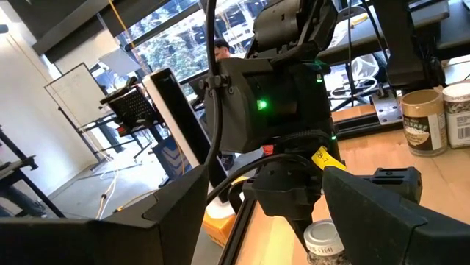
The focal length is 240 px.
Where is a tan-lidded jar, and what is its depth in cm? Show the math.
Pixel: (421, 102)
Endpoints: (421, 90), (427, 155)
Size in pixels = √((427 - 421)² + (155 - 90)²) = 65 px
Actual size ≈ 11.8 cm
Depth = focal length × actual size / size in pixels = 240 × 11.8 / 65 = 43.6 cm
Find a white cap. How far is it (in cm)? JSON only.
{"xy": [324, 244], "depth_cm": 25.4}
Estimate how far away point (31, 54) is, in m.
3.829
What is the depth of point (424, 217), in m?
0.061
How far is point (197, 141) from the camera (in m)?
1.359
